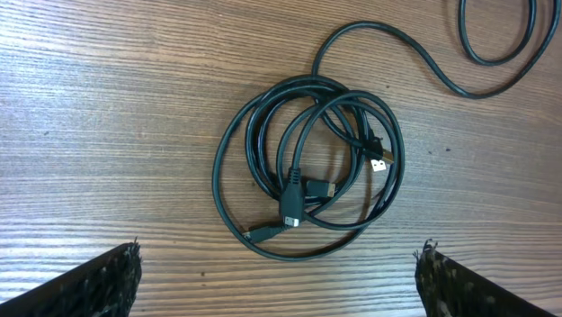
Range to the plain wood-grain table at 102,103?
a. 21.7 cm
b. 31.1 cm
a. 21.7 cm
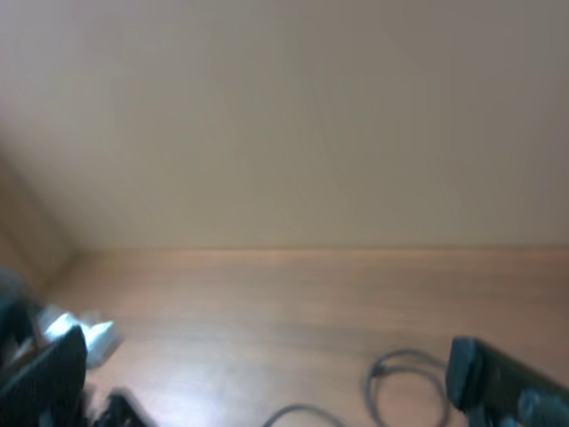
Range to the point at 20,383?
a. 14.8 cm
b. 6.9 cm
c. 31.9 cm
b. 6.9 cm
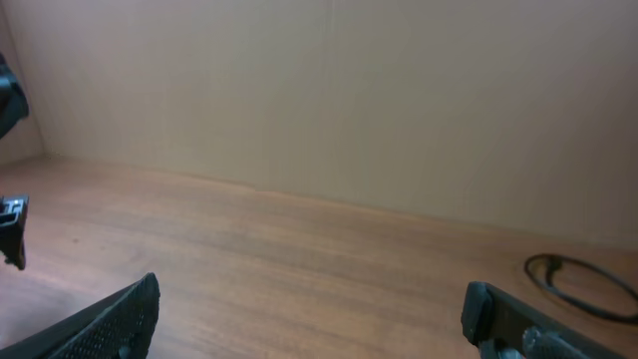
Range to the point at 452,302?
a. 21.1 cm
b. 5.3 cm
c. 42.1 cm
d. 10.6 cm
c. 42.1 cm
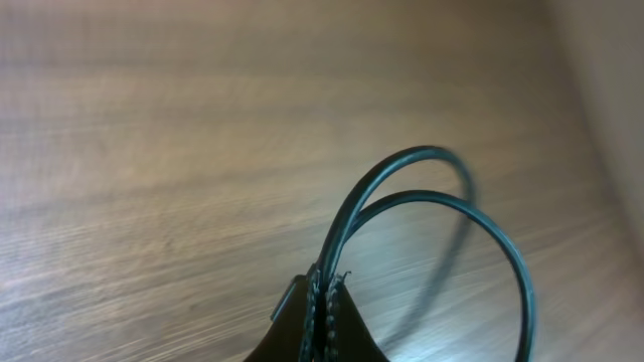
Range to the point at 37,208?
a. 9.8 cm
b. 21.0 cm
b. 21.0 cm
